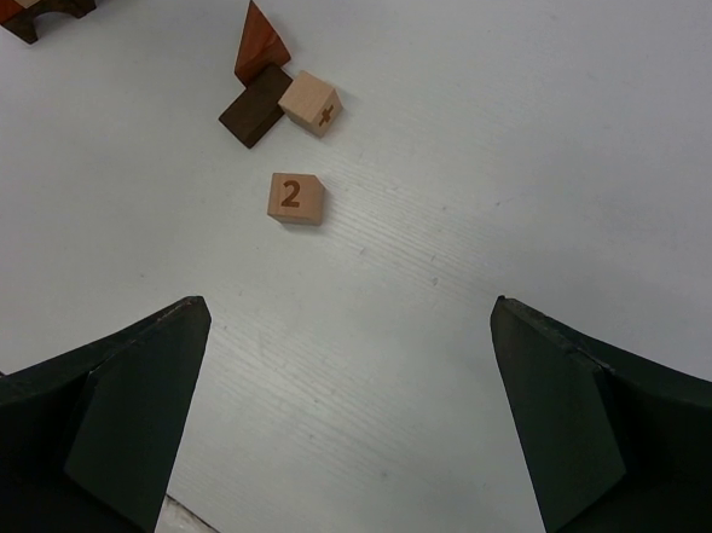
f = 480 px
<question>Report the distance the dark brown block @ <252, 115> lies ahead of the fingertips along the gripper's heading. Round it. Tell me briefly.</question>
<answer>21 cm in the pointing direction.</answer>
<question>Measure how far the cube @ <311, 104> is from the gripper's fingertips. Round it. Answer in a sentence.</question>
<answer>It measures 21 cm.</answer>
<question>Do I correct left or right to get aligned with the dark brown block @ <252, 115>? Tell me briefly.</question>
<answer>left</answer>
